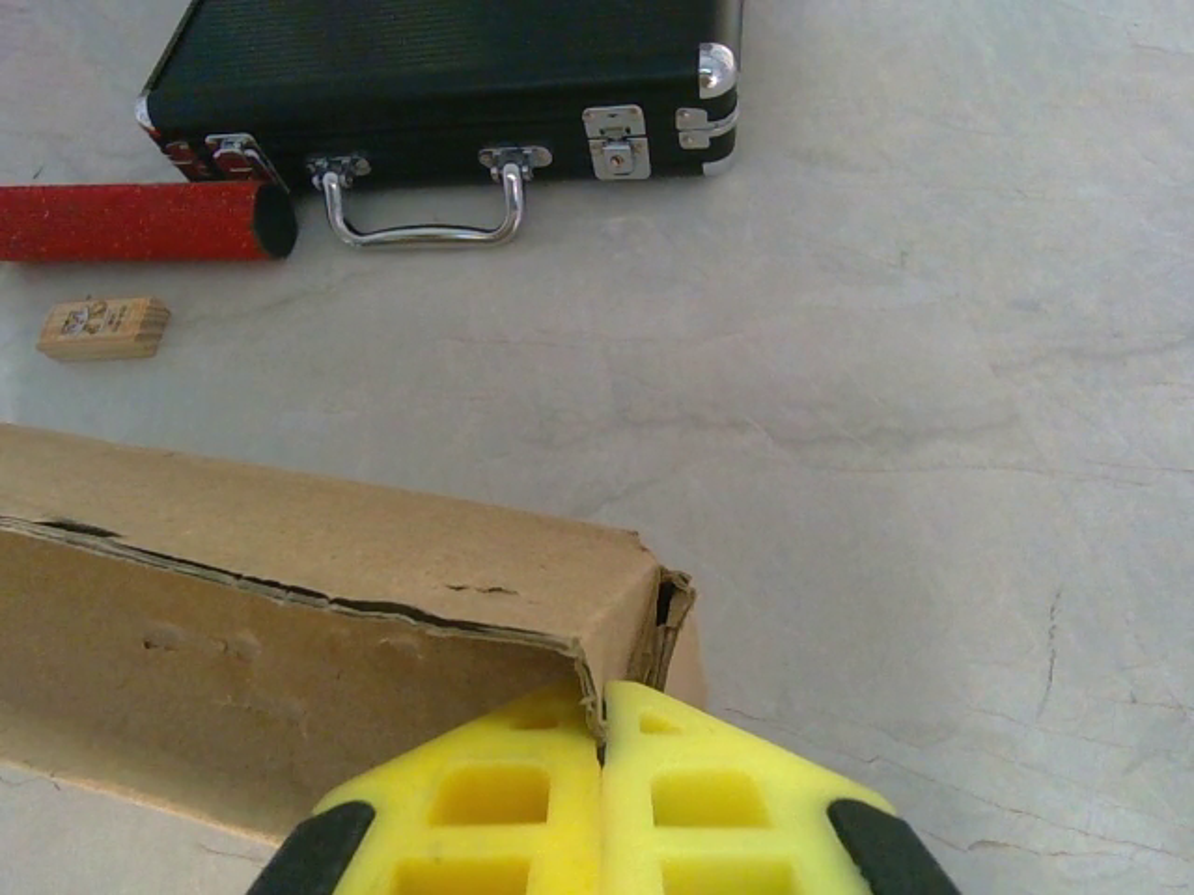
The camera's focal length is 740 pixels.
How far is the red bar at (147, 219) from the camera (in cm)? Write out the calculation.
Actual size ≈ 3.8 cm
Edges: (147, 184), (148, 260)
Apparent size = √((148 - 147)² + (260 - 184)²) = 76 px
Depth = focal length × actual size / apparent size = 740 × 3.8 / 76 = 37.0 cm
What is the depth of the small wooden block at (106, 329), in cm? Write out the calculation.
Actual size ≈ 6.3 cm
Edges: (41, 332), (166, 327)
Apparent size = √((166 - 41)² + (332 - 327)²) = 125 px
Depth = focal length × actual size / apparent size = 740 × 6.3 / 125 = 37.3 cm
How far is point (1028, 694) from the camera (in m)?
0.236
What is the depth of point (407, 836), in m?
0.060
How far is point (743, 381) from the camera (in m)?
0.305
